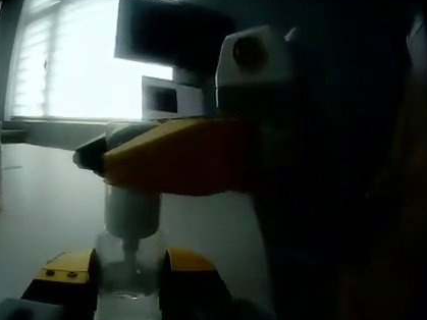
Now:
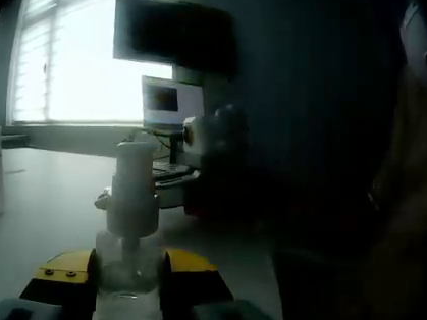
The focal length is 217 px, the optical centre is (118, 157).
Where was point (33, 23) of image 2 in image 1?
[35, 19]
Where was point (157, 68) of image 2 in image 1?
[157, 69]
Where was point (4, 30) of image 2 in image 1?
[6, 24]
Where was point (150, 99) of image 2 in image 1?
[149, 99]
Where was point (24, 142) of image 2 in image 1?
[23, 137]
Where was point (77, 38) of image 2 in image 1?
[79, 35]
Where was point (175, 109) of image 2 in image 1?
[174, 110]
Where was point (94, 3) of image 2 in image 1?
[97, 1]
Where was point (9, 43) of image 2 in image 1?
[11, 38]
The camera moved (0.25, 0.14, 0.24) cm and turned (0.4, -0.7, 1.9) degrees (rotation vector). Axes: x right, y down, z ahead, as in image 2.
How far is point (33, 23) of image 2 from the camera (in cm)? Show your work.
Match in image 1: (35, 19)
Lens distortion: too large to triangulate
Estimated depth: about 187.9 cm
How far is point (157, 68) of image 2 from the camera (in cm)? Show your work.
Match in image 1: (157, 69)
Lens distortion: too large to triangulate
Estimated depth: about 127.0 cm
